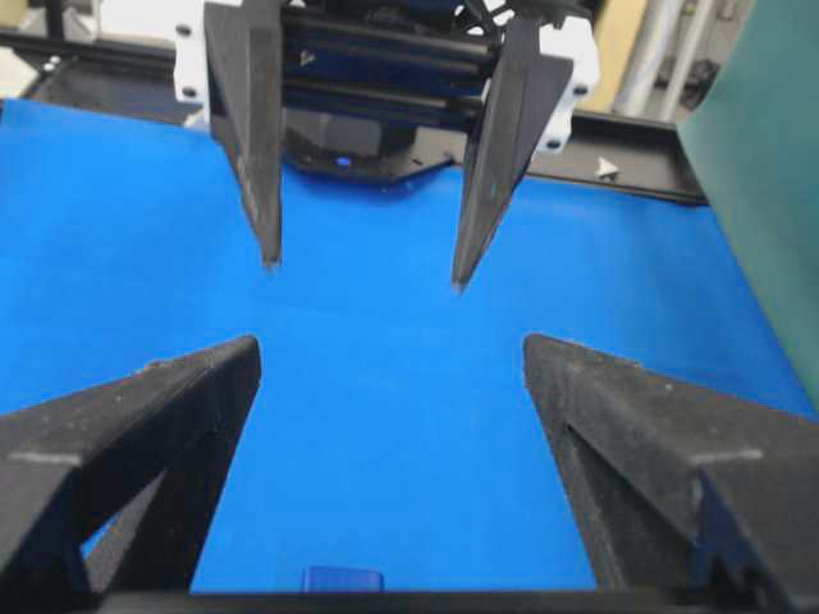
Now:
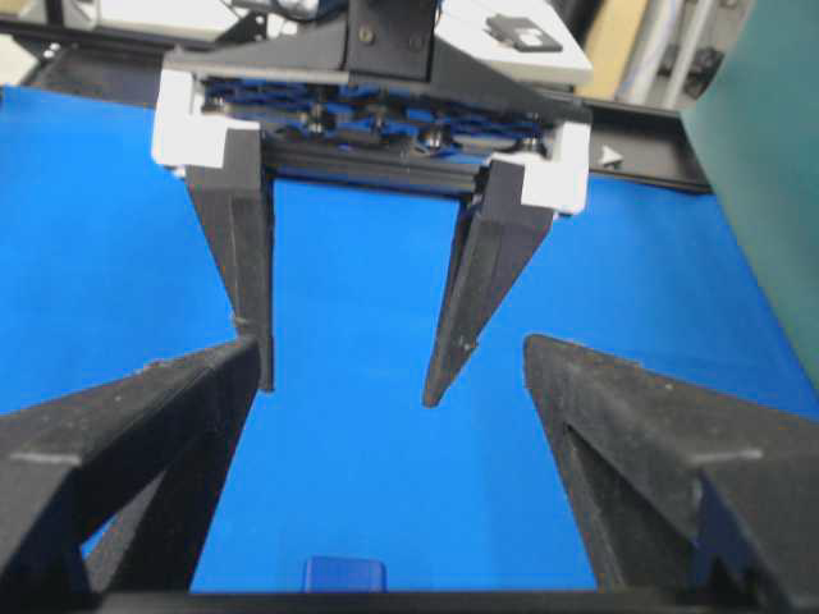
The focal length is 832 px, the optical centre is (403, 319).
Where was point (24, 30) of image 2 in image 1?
[25, 43]
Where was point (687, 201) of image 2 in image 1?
[684, 213]
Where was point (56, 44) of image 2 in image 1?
[57, 57]
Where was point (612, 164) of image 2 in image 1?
[608, 176]
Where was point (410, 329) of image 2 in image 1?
[408, 339]
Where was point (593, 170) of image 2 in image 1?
[590, 182]
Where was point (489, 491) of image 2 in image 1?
[487, 500]
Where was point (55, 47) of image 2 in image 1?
[55, 60]
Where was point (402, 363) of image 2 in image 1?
[400, 373]
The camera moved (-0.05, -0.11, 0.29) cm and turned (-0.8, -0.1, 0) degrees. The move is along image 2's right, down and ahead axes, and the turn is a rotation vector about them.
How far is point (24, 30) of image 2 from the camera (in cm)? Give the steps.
Match in image 1: (25, 43)
Lens distortion: small
Without the rotation = (25, 43) rotated by (0.8, 0.1, 0) degrees = (25, 30)
Shift in x = 25 - 24 = 1 px, too small to triangulate
Depth ≈ 82.2 cm
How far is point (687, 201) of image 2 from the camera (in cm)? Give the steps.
Match in image 1: (684, 213)
Lens distortion: small
Without the rotation = (684, 213) rotated by (0.8, 0.1, 0) degrees = (686, 201)
Shift in x = 686 - 687 = -1 px, too small to triangulate
Depth ≈ 79.7 cm
